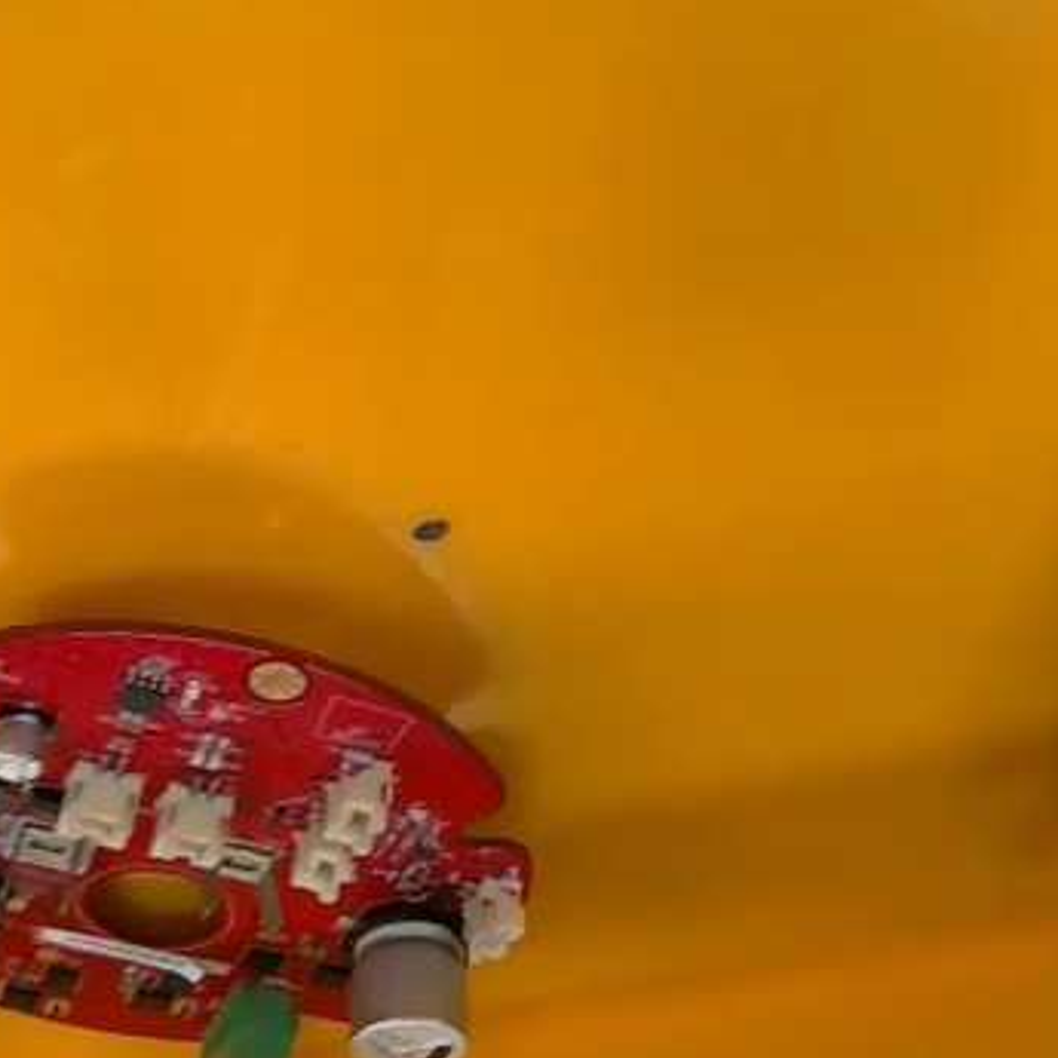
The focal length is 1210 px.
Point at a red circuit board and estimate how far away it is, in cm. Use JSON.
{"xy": [268, 737], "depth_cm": 14.0}
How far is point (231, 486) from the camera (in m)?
0.137
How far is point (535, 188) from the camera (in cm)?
12.1
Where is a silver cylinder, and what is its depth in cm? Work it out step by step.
Location: (406, 998)
Endpoints: (351, 996), (464, 996)
Size in the image = 464 − 351 = 113 px
Real size ≈ 1.5 cm
Distance = focal length × real size ÷ size in the image = 1210 × 1.5 ÷ 113 = 16.1 cm
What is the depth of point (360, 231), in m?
0.122
